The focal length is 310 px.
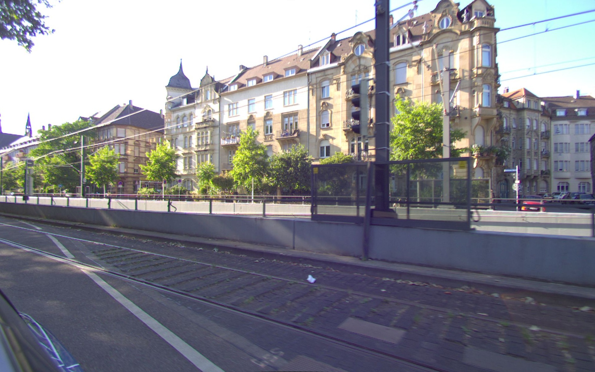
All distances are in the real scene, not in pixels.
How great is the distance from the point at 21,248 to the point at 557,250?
11.6m

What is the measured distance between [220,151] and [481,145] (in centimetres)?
3436

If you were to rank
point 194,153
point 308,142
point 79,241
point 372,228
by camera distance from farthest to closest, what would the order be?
point 194,153, point 308,142, point 79,241, point 372,228

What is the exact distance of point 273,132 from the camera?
137 ft

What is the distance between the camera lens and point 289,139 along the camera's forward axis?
39.0m

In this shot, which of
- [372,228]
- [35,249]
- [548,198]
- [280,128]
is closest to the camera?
[548,198]

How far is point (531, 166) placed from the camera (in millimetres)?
56960

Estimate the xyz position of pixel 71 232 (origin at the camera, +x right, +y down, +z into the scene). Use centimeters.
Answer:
(-851, 176, 1190)

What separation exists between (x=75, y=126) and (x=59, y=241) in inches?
2937

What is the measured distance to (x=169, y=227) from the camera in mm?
9619

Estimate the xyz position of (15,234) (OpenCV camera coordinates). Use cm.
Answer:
(-1006, 174, 1121)

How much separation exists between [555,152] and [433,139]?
191 feet

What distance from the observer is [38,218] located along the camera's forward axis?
16.1 metres

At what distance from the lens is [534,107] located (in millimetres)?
58322

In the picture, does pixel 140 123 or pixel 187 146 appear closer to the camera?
pixel 187 146

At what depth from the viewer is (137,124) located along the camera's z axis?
235 ft

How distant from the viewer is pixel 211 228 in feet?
28.0

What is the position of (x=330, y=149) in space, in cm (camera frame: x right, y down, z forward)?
(525, -476, 4294)

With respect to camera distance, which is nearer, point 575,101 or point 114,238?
point 114,238

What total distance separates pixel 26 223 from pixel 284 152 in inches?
910

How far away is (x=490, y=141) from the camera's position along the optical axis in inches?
1141

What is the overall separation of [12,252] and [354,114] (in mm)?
8904

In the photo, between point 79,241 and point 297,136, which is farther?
point 297,136
